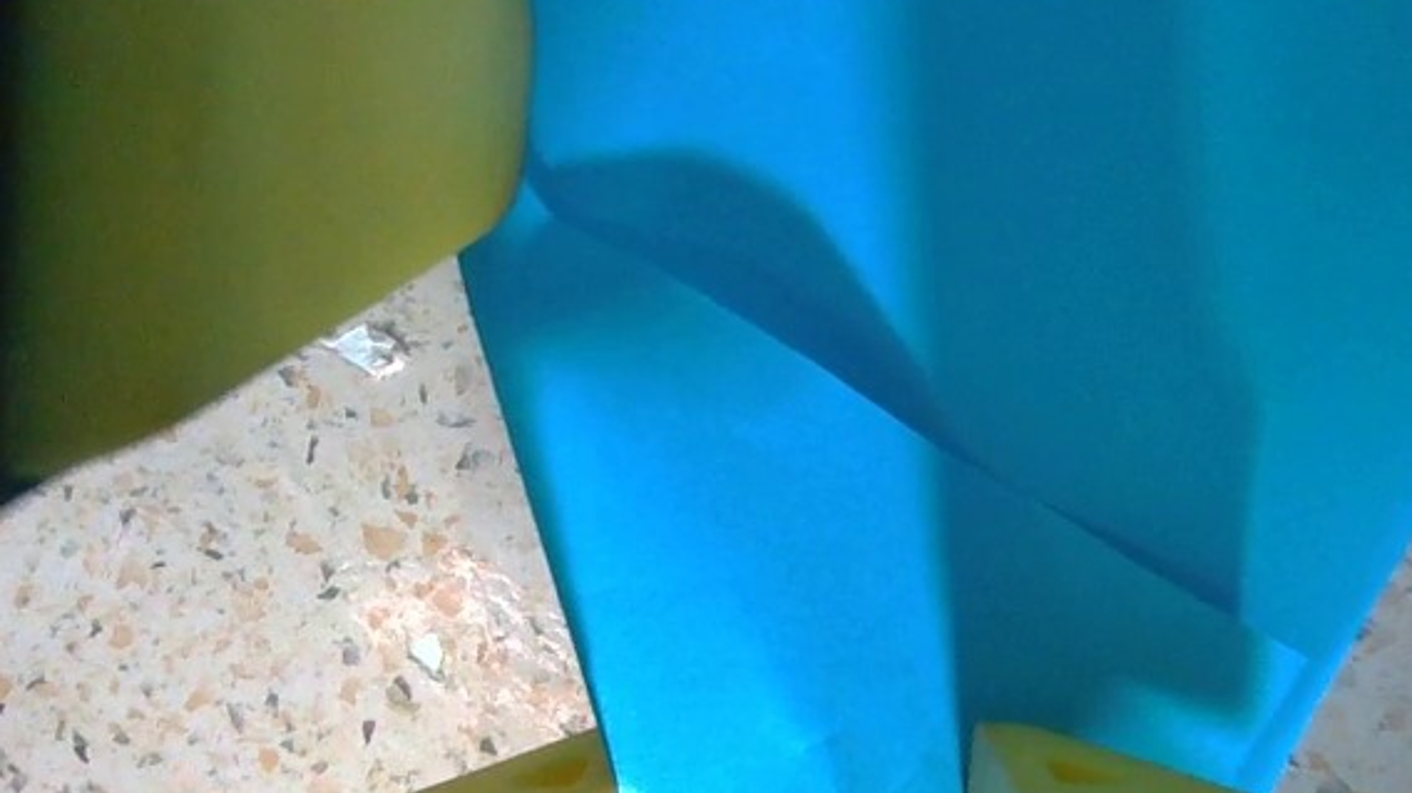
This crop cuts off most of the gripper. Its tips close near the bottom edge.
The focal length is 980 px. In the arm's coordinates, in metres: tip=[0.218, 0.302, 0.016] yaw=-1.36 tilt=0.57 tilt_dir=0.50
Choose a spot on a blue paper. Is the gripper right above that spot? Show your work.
Blue paper: at (1008, 289)
Where the gripper would land: (814, 772)
Offset right in the image ≈ 0.020 m
Offset up in the image ≈ 0.047 m
Image right, in the arm's axes = (cos(yaw), sin(yaw)) = (cos(-1.36), sin(-1.36)) = (0.209, -0.978)
Image up, in the arm's axes = (-sin(yaw), cos(yaw)) = (0.978, 0.209)
Move = offset right × image right + offset up × image up = 0.020 × (0.209, -0.978) + 0.047 × (0.978, 0.209) = (0.050, -0.010) m
New position = tip + move = (0.218, 0.302) + (0.050, -0.010) = (0.268, 0.292) m
Length of the move = √(0.050² + (-0.010)²) = 0.051 m
Lined up (within 0.02 m)? 0.051 ≥ 0.02, so no
